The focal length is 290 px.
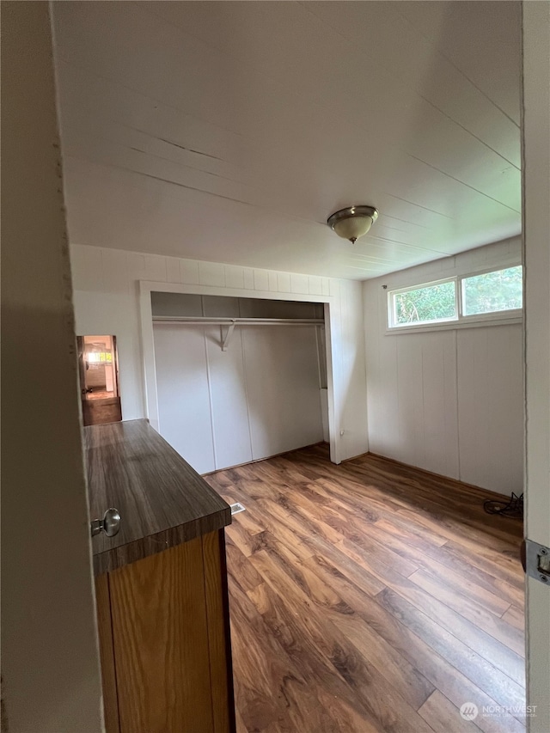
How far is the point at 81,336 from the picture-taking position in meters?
2.11

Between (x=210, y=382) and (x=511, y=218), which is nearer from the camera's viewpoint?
(x=511, y=218)

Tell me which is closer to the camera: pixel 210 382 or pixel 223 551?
pixel 223 551

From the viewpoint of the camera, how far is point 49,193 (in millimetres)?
273

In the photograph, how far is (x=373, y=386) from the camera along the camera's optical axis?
3.90m

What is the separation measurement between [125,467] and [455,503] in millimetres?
2843

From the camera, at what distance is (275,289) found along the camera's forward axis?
3127 mm

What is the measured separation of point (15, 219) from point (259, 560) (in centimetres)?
235

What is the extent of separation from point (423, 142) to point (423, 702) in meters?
2.28

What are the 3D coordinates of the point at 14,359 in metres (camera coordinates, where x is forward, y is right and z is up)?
(0.26, -0.23, 0.01)

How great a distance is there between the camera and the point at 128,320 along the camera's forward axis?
2320 millimetres

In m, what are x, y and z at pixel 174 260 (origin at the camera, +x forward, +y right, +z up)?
(2.54, -0.87, 0.91)

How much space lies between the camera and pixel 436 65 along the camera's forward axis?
88 centimetres

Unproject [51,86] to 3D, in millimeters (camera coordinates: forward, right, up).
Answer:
(284, -215, 271)

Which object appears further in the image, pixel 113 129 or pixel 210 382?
pixel 210 382

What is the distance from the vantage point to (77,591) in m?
0.29

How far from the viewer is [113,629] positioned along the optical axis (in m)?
0.69

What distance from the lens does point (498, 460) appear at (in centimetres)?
274

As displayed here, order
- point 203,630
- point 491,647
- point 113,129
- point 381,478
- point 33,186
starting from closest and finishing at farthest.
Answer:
point 33,186 → point 203,630 → point 113,129 → point 491,647 → point 381,478

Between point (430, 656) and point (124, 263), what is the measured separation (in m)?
3.04

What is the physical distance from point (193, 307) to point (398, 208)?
90.4 inches

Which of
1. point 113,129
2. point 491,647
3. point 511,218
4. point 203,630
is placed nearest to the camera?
point 203,630

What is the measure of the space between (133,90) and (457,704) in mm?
2517
